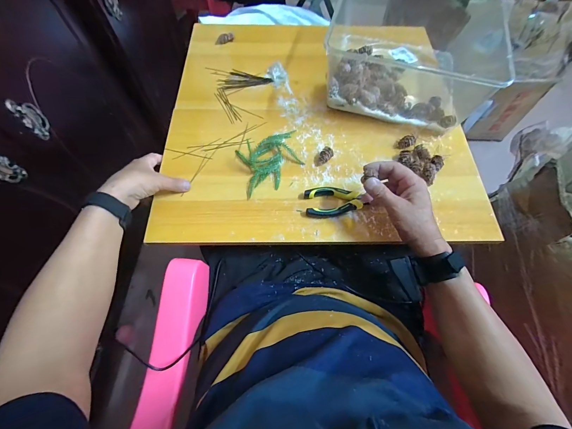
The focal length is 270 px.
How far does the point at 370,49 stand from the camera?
631 millimetres

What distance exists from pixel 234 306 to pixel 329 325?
6.77 inches

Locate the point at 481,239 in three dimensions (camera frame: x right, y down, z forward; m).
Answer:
(0.325, 0.040, 0.451)

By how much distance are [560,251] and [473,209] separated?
0.169 m

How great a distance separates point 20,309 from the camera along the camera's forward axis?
27.8cm

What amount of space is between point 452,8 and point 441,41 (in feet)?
0.281

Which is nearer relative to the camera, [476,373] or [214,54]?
[476,373]

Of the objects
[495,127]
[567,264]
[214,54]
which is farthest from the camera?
[495,127]

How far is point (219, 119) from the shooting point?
1.821ft

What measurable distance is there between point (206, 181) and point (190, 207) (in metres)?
0.058

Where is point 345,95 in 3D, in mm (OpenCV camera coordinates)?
(117, -231, 528)

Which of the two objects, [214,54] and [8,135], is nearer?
[8,135]

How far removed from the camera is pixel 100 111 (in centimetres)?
69.1

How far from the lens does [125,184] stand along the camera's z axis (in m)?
0.401

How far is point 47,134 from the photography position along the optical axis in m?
0.545

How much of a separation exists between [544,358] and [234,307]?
0.513m

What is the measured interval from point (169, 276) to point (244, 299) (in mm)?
123

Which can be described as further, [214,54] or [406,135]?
[214,54]

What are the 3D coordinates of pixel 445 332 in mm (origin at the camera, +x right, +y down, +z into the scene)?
(214, 159, 366)

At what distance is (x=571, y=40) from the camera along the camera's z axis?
2.875ft

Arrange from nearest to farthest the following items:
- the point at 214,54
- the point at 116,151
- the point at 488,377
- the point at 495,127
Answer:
the point at 488,377 < the point at 214,54 < the point at 116,151 < the point at 495,127

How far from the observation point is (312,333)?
32.6 cm

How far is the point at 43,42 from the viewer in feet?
1.758
